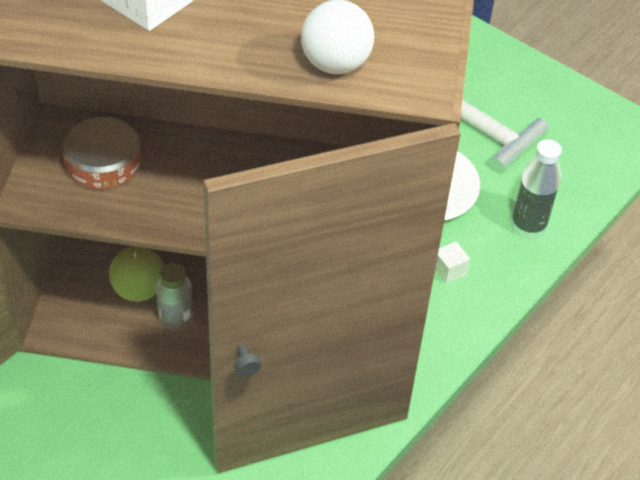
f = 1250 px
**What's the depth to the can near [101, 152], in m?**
1.37 m

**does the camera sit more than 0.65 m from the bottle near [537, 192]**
yes

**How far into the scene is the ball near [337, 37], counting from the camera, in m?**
1.12 m

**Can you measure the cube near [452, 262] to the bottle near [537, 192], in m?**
0.14 m

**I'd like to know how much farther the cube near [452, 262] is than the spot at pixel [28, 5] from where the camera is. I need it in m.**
0.41 m

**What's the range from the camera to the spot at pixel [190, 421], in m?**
1.49 m

